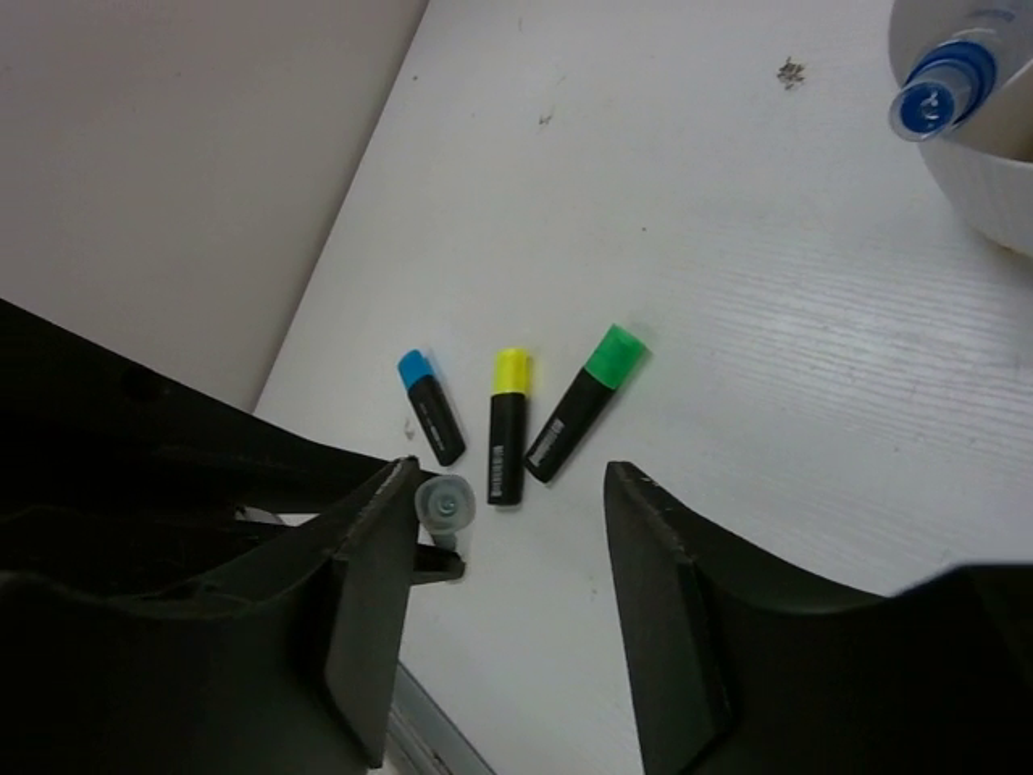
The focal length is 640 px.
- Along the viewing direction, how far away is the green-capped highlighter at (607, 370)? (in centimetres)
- Approximately 37.4 cm
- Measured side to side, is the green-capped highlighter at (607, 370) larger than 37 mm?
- No
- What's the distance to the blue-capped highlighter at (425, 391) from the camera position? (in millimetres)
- Approximately 488 mm
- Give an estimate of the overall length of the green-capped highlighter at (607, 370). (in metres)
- Approximately 0.104 m
